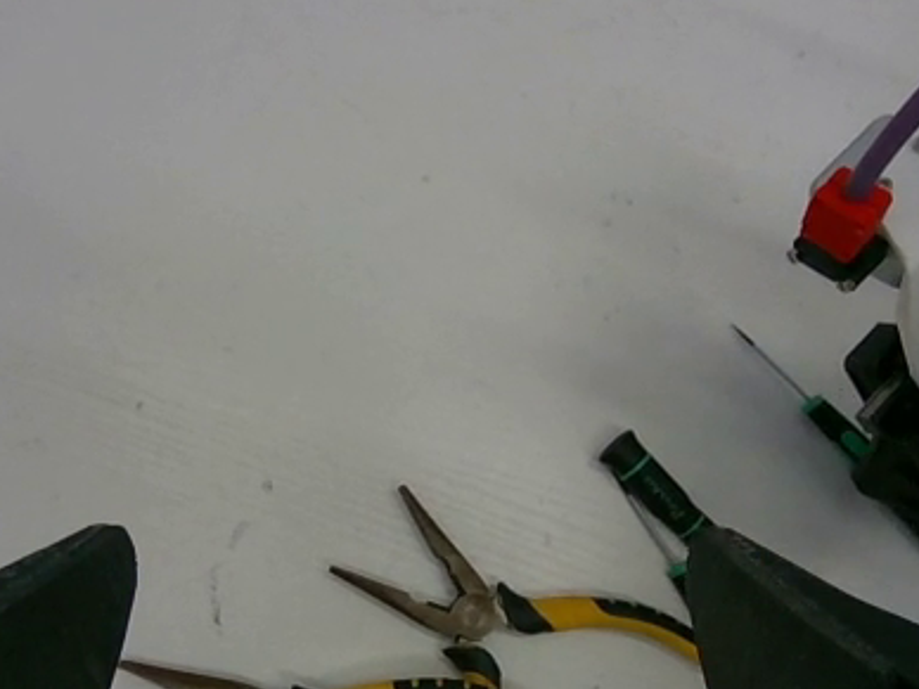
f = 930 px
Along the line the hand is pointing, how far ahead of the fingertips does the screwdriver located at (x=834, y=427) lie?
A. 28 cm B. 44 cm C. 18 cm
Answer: C.
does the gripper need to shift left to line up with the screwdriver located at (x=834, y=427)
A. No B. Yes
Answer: A.
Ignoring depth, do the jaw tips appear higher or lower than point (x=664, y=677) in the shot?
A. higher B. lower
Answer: A.
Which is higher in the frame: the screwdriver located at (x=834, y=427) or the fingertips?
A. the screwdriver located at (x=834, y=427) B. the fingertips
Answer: A.
